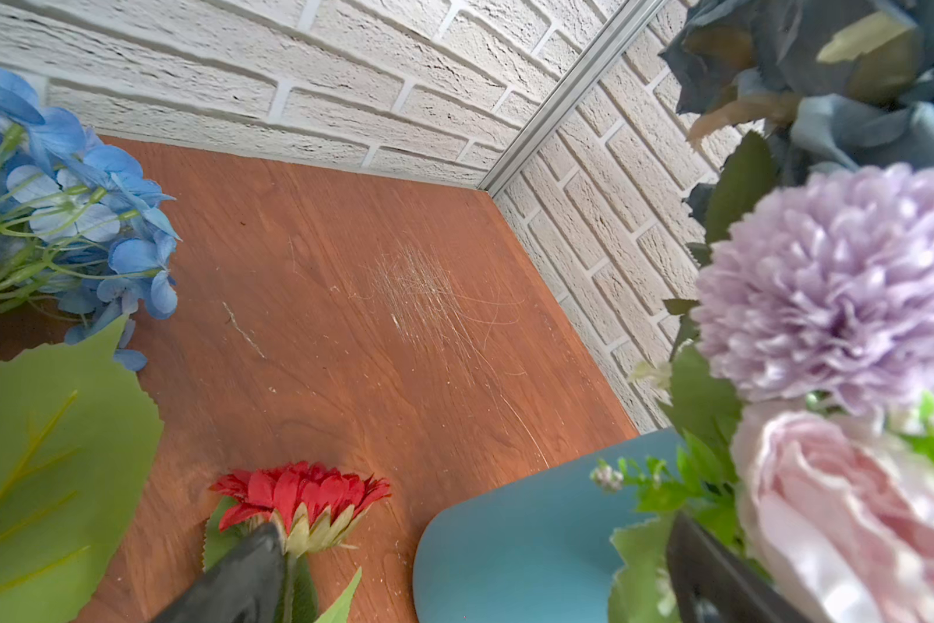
Input: Please report the distance between the fingertips and the red flower at <302, 492>. Tell me briefly.
Output: I'd put it at 5.9 inches.
